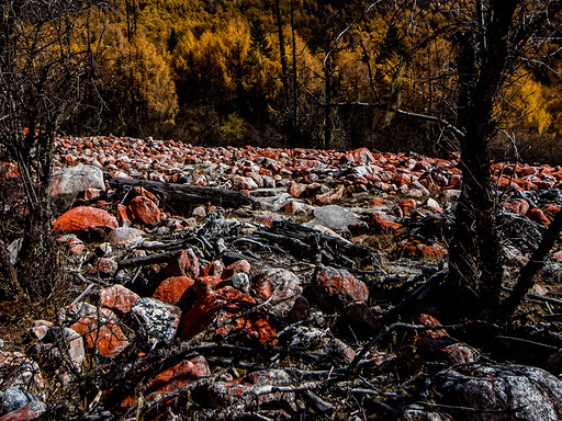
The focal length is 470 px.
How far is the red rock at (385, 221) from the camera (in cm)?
435.2
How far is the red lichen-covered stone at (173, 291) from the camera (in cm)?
301.4
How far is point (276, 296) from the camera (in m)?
2.75
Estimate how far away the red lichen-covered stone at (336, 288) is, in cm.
271.1
